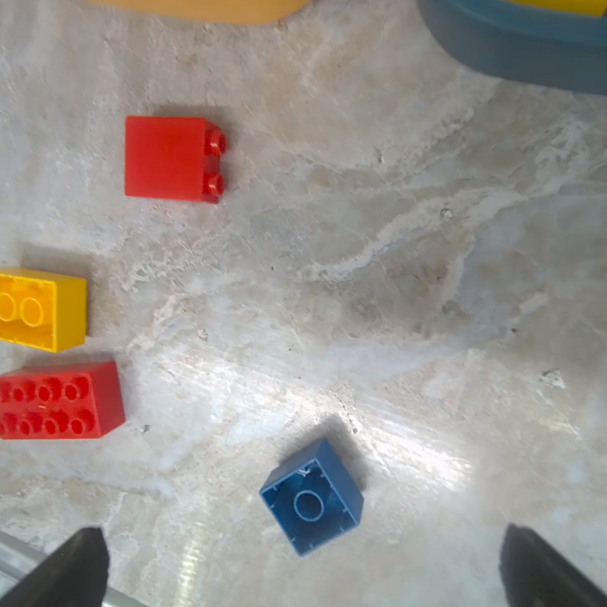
<question>Which way should I push the red lego at (171, 148) to get it farther from the blue lego at (313, 497): right or left, from the camera's view?</question>
<answer>left</answer>
<question>If this photo were mirrored horizontally, would the blue lego at (313, 497) appear to the left or right of the red lego at (171, 148)?</question>
<answer>left</answer>
